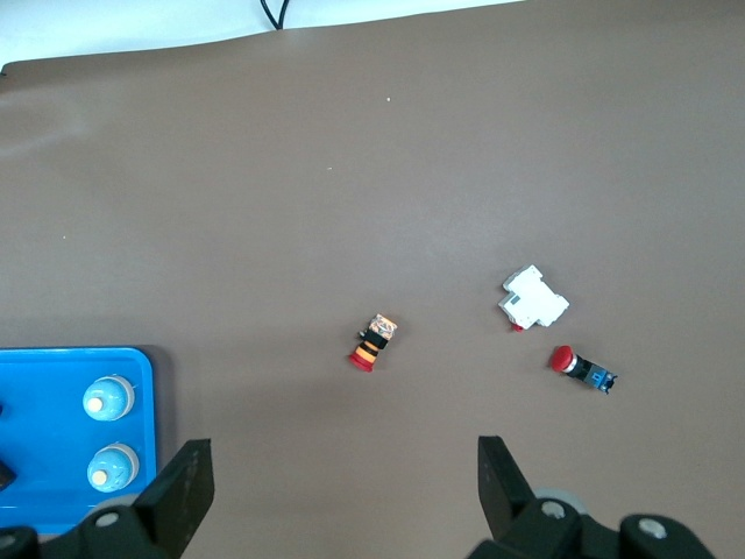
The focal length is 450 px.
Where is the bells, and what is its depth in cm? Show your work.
Position in the image: (107, 400)
Edges: (108, 376), (108, 420)
Apparent size = 420 - 376 = 44 px
True size ≈ 6.1 cm
Depth = focal length * true size / apparent size = 450 * 6.1 / 44 = 62.4 cm
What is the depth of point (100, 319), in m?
0.659
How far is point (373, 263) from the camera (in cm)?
64.1
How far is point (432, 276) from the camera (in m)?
0.637
